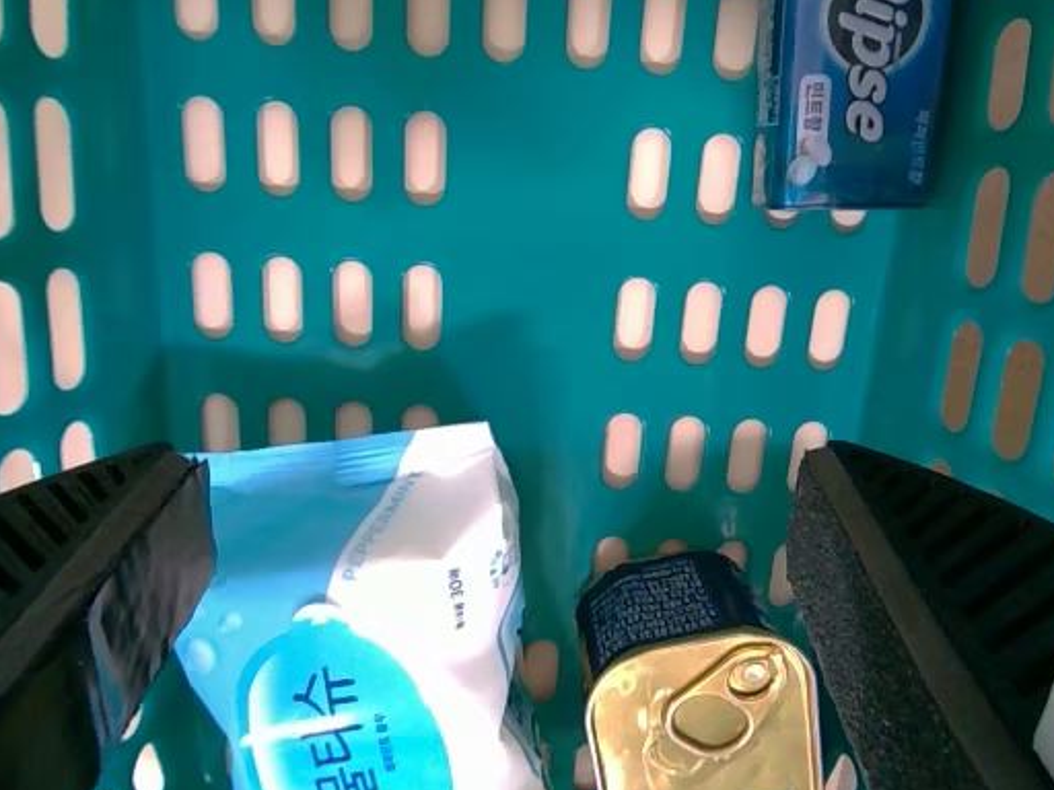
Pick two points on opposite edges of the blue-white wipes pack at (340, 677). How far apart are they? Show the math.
Physical span ≈ 7.2 cm
Edge pixels: (199, 695), (516, 656)
Apparent span = √((516 - 199)² + (695 - 656)²) = 319 px
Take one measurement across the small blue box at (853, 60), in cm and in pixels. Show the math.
Physical span ≈ 4.0 cm
Edge pixels: (760, 55), (943, 65)
Apparent span = √((943 - 760)² + (65 - 55)²) = 183 px
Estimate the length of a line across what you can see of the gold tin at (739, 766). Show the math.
Physical span ≈ 5.7 cm
Edge pixels: (598, 777), (819, 761)
Apparent span = √((819 - 598)² + (777 - 761)²) = 222 px
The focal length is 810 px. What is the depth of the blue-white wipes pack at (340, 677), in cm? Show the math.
Distance from the camera = focal length · physical span / apparent span = 810 · 7.2 / 319 = 18.3 cm
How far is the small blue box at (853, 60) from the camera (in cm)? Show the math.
Distance from the camera = focal length · physical span / apparent span = 810 · 4.0 / 183 = 17.7 cm
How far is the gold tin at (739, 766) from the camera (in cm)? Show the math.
Distance from the camera = focal length · physical span / apparent span = 810 · 5.7 / 222 = 20.8 cm
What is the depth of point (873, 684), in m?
0.087
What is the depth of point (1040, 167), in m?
0.163
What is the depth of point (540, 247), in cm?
20.7
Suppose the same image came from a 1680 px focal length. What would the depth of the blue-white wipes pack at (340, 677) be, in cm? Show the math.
Distance from the camera = focal length · physical span / apparent span = 1680 · 7.2 / 319 = 37.9 cm
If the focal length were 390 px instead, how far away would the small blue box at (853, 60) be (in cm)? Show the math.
Distance from the camera = focal length · physical span / apparent span = 390 · 4.0 / 183 = 8.5 cm
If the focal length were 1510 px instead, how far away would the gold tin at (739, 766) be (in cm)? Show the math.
Distance from the camera = focal length · physical span / apparent span = 1510 · 5.7 / 222 = 38.8 cm
